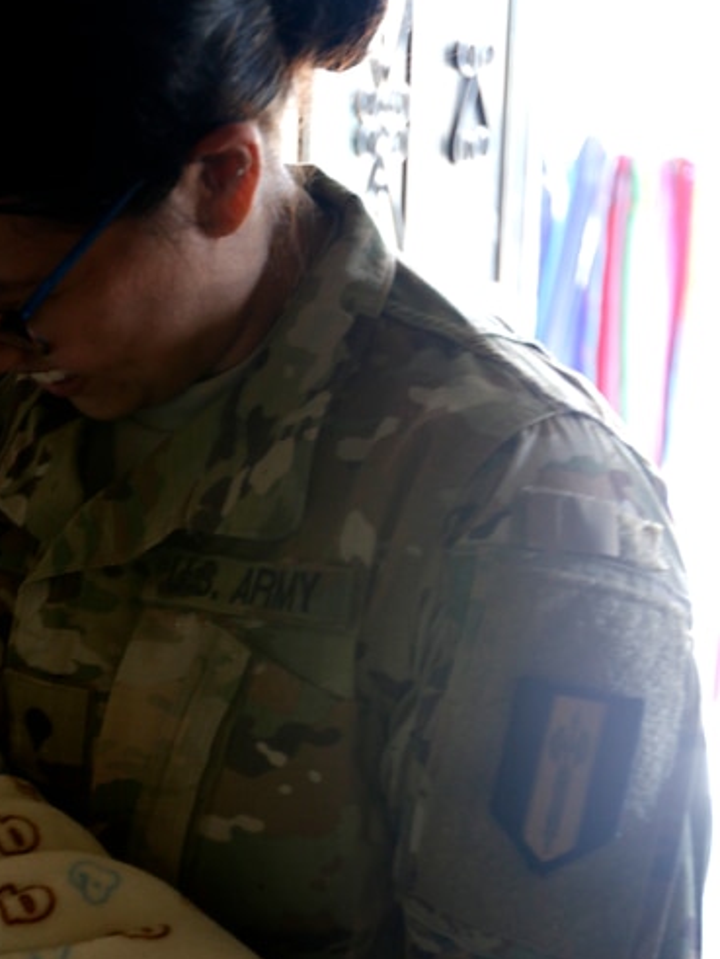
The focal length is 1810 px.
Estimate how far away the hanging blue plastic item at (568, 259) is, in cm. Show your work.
Edge pixels: (587, 138), (567, 367)
Real span ~ 35.4 cm
Span in the image = sqrt((587 - 567)**2 + (367 - 138)**2) = 230 px
Distance = focal length * real span / span in the image = 1810 * 35.4 / 230 = 278.6 cm
